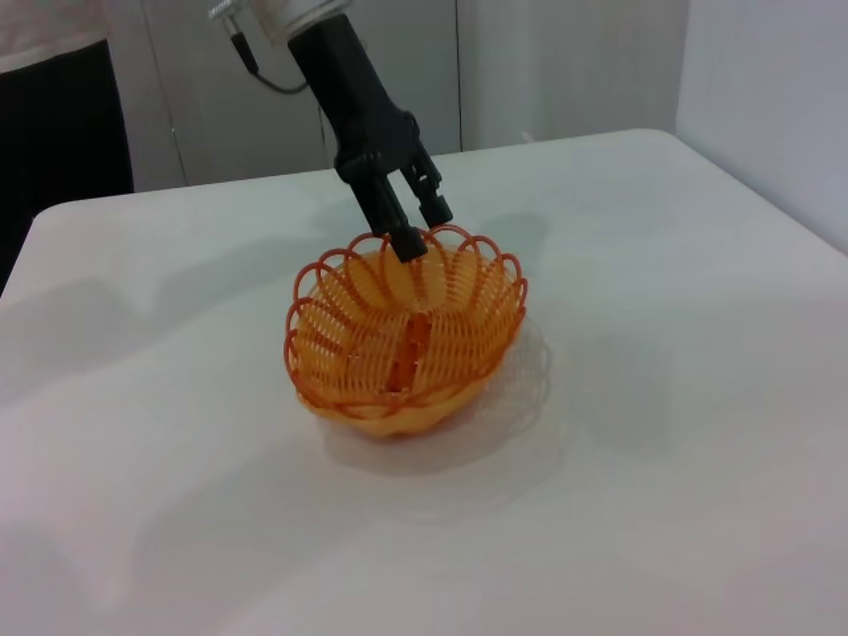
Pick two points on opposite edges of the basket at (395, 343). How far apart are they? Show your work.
Real size ≈ 13.6 cm
Edges: (285, 346), (522, 319)
Apparent size = √((522 − 285)² + (346 − 319)²) = 239 px
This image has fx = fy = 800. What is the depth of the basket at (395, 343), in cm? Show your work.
Depth = focal length × real size / apparent size = 800 × 13.6 / 239 = 45.5 cm
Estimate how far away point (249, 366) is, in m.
0.503
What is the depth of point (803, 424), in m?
0.452
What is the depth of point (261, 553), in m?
0.381
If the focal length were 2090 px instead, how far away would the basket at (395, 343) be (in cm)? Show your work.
Depth = focal length × real size / apparent size = 2090 × 13.6 / 239 = 118.9 cm
